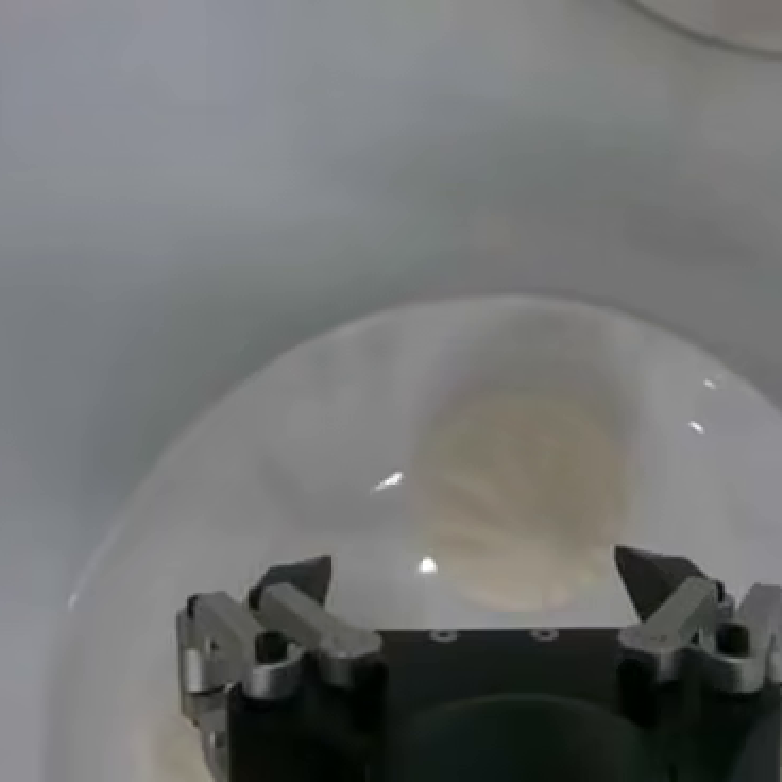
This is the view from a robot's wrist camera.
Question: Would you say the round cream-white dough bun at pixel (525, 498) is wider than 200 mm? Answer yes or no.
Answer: No

